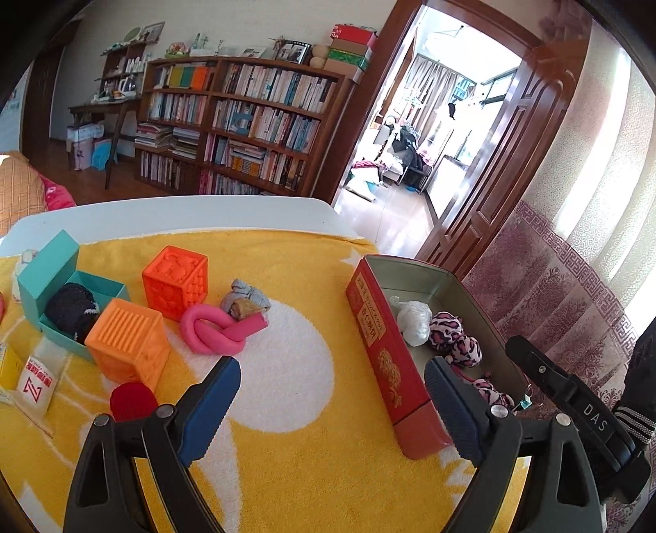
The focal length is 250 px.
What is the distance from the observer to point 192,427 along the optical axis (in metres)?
0.064

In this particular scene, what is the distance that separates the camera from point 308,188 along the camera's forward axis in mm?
1491

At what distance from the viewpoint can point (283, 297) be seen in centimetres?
29.7

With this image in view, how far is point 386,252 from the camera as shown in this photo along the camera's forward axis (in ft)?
6.745

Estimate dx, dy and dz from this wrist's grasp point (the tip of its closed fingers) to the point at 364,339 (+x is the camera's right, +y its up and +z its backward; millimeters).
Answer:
(37, -23, -152)

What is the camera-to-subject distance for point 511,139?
0.857 metres

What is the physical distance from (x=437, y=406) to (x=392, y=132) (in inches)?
163.04

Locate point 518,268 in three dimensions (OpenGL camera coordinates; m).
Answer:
(0.622, 0.067, -0.668)

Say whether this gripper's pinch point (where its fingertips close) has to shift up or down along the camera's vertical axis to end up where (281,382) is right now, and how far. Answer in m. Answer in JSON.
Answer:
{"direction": "down", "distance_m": 0.050}

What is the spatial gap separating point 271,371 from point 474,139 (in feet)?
14.395

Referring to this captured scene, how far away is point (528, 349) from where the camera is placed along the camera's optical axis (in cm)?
13.6

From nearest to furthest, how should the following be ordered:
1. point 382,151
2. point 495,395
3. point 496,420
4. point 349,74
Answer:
point 496,420, point 495,395, point 349,74, point 382,151

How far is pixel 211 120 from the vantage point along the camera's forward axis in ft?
4.073

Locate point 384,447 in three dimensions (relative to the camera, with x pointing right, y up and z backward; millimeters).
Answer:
(47, -143, -191)

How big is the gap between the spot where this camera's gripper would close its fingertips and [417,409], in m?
0.113

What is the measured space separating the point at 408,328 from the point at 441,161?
15.573 feet

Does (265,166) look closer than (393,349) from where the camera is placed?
No

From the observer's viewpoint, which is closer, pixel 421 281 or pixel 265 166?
pixel 421 281

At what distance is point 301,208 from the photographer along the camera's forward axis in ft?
1.688

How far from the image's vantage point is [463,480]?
0.172 m

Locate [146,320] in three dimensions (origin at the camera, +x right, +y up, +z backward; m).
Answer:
(-0.144, -0.024, -0.156)

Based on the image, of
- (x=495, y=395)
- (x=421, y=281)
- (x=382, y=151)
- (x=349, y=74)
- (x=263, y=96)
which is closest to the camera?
(x=495, y=395)

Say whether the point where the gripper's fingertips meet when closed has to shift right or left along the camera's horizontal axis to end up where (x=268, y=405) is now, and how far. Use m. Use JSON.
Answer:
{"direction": "left", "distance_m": 0.054}

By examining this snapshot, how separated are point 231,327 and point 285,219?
293 millimetres

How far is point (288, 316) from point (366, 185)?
3.025 m

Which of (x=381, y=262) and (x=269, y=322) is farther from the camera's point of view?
(x=381, y=262)

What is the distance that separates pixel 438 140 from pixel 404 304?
4279mm
